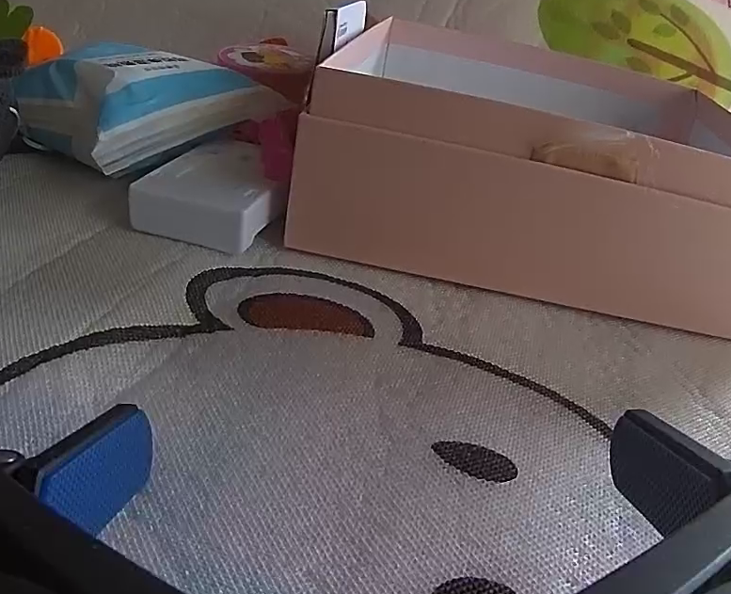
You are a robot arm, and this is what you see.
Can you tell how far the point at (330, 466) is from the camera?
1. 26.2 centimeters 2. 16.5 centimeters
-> 2
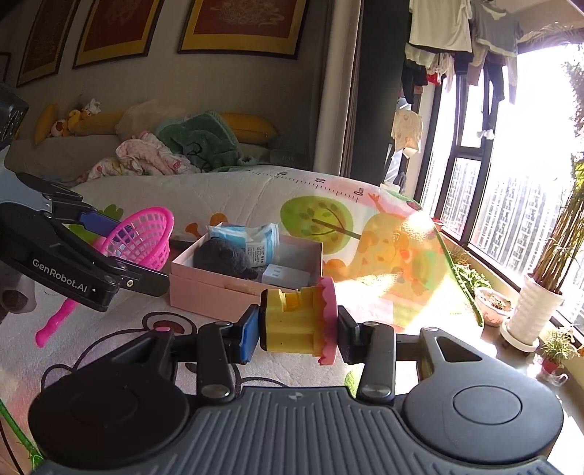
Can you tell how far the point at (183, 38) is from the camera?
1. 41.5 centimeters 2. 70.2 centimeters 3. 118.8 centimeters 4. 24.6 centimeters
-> 3
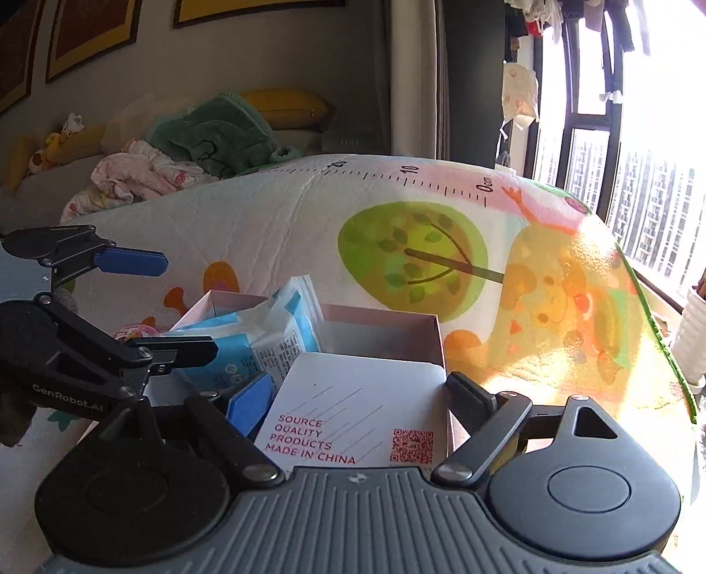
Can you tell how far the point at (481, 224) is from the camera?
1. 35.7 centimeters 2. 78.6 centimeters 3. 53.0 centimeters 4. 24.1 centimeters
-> 1
